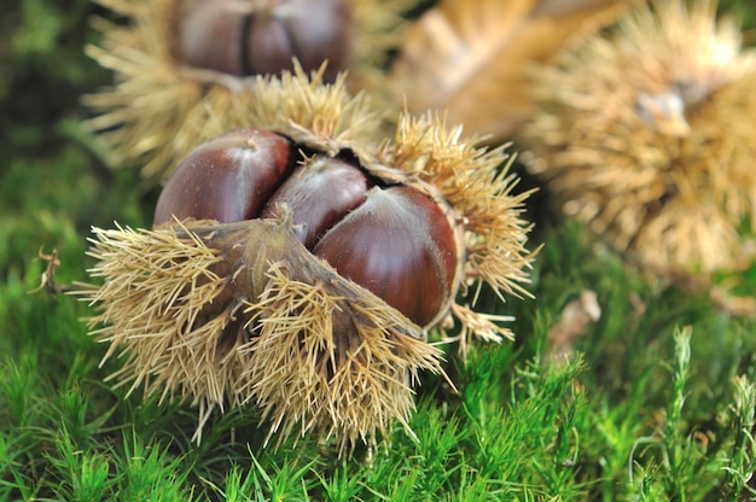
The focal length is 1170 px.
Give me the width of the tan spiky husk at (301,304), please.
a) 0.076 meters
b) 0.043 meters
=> a) 0.076 meters
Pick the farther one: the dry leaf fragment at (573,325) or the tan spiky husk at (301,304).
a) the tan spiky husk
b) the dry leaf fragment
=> b) the dry leaf fragment
